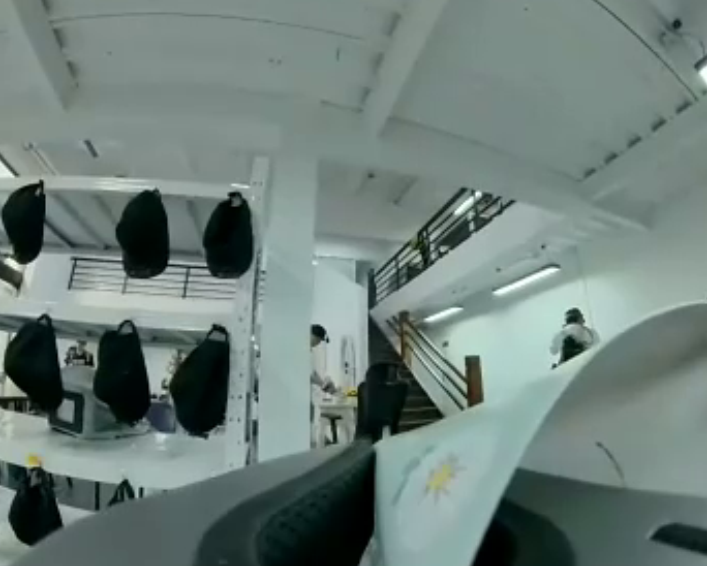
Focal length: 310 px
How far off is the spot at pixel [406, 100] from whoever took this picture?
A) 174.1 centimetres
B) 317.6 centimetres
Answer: A
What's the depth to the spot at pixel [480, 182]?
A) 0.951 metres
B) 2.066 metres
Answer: B
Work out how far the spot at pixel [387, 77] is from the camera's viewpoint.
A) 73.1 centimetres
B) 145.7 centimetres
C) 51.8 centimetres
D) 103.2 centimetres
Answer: B
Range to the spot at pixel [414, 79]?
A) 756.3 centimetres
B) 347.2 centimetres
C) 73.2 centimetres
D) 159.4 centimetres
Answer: D
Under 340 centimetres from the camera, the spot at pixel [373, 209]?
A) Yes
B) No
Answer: B
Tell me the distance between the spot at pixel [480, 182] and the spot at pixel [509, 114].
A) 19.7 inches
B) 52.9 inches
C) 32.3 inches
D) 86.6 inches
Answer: A
